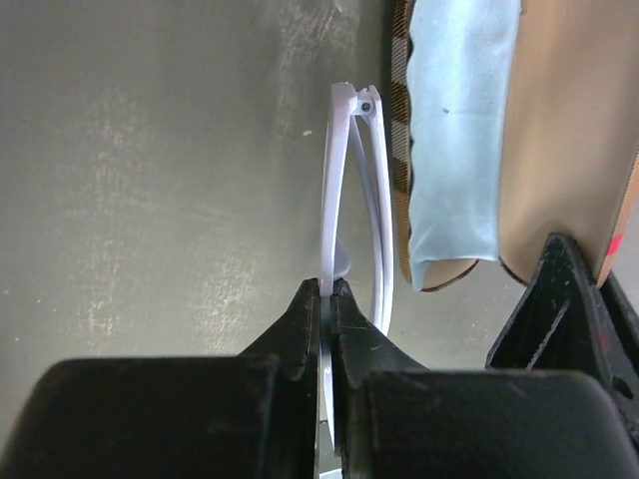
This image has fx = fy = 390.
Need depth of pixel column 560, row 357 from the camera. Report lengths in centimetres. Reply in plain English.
From the lens, pixel column 560, row 357 is about 17.9 cm away.
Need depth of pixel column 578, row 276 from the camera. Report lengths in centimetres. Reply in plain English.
From the lens, pixel column 578, row 276 is about 17.9 cm away.
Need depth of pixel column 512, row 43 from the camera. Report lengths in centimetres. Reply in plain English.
From the lens, pixel column 512, row 43 is about 17.4 cm away.
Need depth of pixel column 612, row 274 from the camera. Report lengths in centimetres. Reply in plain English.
From the lens, pixel column 612, row 274 is about 18.6 cm away.
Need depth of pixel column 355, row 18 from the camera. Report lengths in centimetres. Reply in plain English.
From the lens, pixel column 355, row 18 is about 15.6 cm away.
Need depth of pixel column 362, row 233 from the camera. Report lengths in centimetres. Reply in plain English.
From the lens, pixel column 362, row 233 is about 23.8 cm away.
